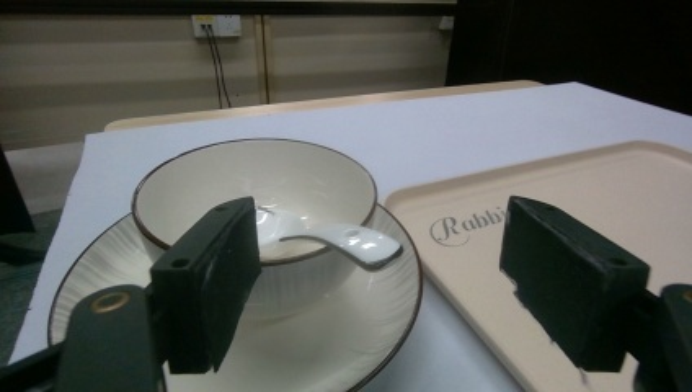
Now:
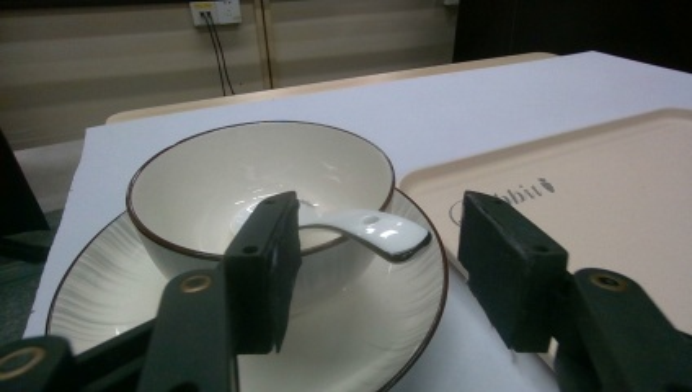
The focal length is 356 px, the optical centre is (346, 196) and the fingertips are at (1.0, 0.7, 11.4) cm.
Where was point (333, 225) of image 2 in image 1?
[318, 237]
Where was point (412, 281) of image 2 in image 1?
[392, 290]
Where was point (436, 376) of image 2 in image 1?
[409, 378]
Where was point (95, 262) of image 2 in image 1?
[95, 263]
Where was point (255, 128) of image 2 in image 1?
[252, 144]
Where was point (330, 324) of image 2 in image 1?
[312, 328]
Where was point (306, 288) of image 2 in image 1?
[291, 292]
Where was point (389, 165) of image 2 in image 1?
[372, 184]
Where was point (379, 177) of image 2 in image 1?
[362, 194]
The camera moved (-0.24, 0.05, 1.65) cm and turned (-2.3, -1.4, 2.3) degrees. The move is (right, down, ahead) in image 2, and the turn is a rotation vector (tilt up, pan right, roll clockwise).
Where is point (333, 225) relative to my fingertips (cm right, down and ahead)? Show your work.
Match in image 1: (318, 237)
Lens distortion: small
With the camera's turn undone = (318, 237) rotated by (2.3, 1.4, -2.3) degrees = (328, 223)
Disparity in x = 328 − 333 = -5 px, too small to triangulate
Depth ≈ 12.9 cm
Right of the camera = (x − centre x) × depth / focal length = (333 − 346) × 12.9 / 356 = -0.5 cm
Down from the camera = (y − centre y) × depth / focal length = (225 − 196) × 12.9 / 356 = 1.1 cm
Offset = (right, down, depth) − fingertips = (-0.5, 1.1, 12.9) − (1.0, 0.7, 11.4) = (-1.5, 0.4, 1.5) cm
Between the fingers? maybe
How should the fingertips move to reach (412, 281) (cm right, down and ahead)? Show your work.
Match in image 1: (392, 290)
Lens distortion: small
With the camera's turn undone = (392, 290) rotated by (2.3, 1.4, -2.3) degrees = (404, 273)
Disparity in x = 404 − 412 = -8 px, too small to triangulate
Depth ≈ 18.1 cm
Right of the camera = (x − centre x) × depth / focal length = (412 − 346) × 18.1 / 356 = 3.4 cm
Down from the camera = (y − centre y) × depth / focal length = (281 − 196) × 18.1 / 356 = 4.3 cm
Offset = (right, down, depth) − fingertips = (3.4, 4.3, 18.1) − (1.0, 0.7, 11.4) = (2.4, 3.6, 6.7) cm
Between the fingers? no
